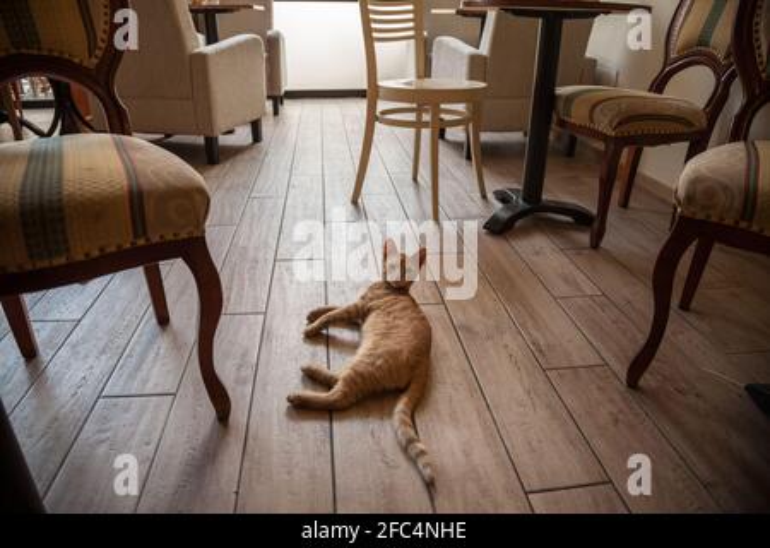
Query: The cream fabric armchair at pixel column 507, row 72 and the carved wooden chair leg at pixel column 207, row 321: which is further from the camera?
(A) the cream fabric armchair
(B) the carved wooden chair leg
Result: A
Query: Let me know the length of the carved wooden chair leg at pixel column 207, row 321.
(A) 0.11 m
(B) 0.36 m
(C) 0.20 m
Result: B
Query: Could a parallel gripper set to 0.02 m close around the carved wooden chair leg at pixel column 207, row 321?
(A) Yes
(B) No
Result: B
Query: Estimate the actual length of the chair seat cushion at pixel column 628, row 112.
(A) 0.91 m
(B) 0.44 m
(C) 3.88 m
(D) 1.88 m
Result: B
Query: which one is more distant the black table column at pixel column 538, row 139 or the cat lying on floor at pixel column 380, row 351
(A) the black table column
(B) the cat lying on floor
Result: A
